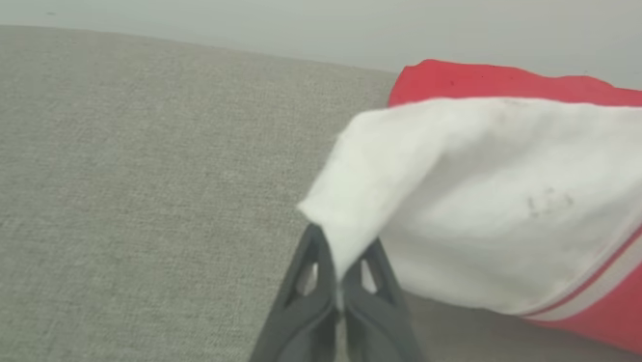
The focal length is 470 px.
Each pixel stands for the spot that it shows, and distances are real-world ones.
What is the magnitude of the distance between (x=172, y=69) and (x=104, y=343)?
0.241 m

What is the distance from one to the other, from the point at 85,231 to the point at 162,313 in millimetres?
63

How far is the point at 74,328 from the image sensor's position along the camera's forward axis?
0.192 meters

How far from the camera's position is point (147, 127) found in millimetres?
302

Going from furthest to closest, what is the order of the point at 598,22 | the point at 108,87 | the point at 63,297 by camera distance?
the point at 598,22 > the point at 108,87 > the point at 63,297

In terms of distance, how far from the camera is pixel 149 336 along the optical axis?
0.629 feet

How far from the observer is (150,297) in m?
0.205

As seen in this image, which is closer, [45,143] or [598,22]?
[45,143]

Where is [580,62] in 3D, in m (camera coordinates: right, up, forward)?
(0.340, 0.156, 0.592)

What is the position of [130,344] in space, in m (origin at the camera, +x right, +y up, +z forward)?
(-0.075, -0.064, 0.189)

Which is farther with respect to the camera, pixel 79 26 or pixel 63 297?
pixel 79 26

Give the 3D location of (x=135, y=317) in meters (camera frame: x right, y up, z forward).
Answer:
(-0.076, -0.056, 0.198)

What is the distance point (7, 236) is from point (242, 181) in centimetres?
11.2

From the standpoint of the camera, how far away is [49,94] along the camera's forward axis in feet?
1.073

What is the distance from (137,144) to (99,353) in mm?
137

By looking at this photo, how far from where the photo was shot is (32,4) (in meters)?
0.603

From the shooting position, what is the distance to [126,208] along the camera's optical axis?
24.4 cm

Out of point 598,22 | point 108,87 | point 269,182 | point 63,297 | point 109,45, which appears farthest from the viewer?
point 598,22

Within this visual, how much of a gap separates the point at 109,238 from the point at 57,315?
1.67 inches

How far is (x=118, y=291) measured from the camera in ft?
0.678

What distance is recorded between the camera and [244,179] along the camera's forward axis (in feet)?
0.886

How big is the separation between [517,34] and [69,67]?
49.1 cm

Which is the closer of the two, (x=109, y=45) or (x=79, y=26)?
(x=109, y=45)
